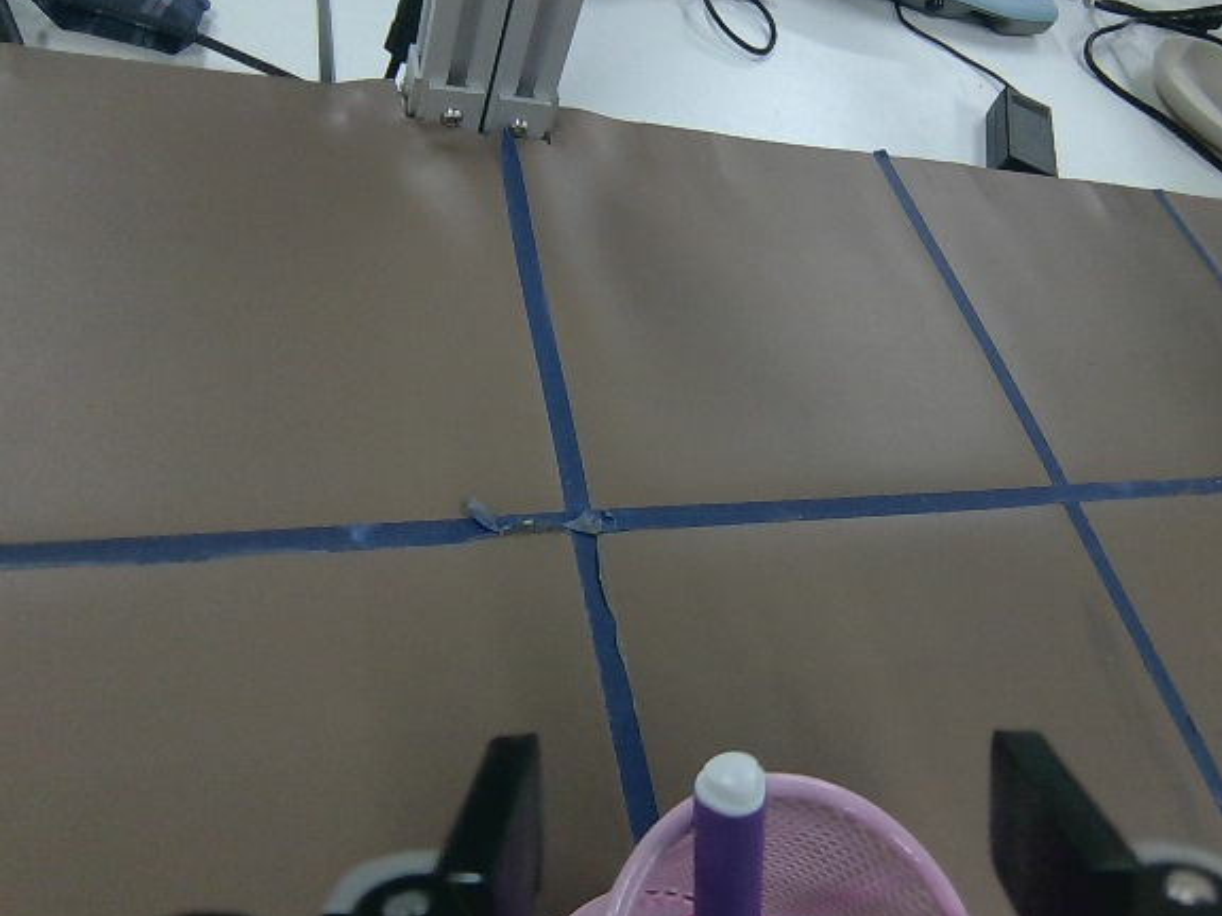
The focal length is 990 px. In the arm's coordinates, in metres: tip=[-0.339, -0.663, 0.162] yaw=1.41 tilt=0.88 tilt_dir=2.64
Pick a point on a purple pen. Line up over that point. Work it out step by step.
Purple pen: pixel (730, 787)
Spot straight below the gripper: (640, 879)
Error right in the picture ≈ 0.012 m
Error up in the picture ≈ 0.014 m
Picture right, in the arm's axes = (cos(yaw), sin(yaw)) = (cos(1.41), sin(1.41)) = (0.160, 0.987)
Picture up, in the arm's axes = (-sin(yaw), cos(yaw)) = (-0.987, 0.160)
Move = error right × picture right + error up × picture up = 0.012 × (0.160, 0.987) + 0.014 × (-0.987, 0.160) = (-0.012, 0.014) m
Target = tip + move = (-0.339, -0.663) + (-0.012, 0.014) = (-0.351, -0.649) m
Distance to move = √((-0.012)² + 0.014²) = 0.018 m
Already lined up (within 0.02 m)? 0.018 < 0.02, so yes
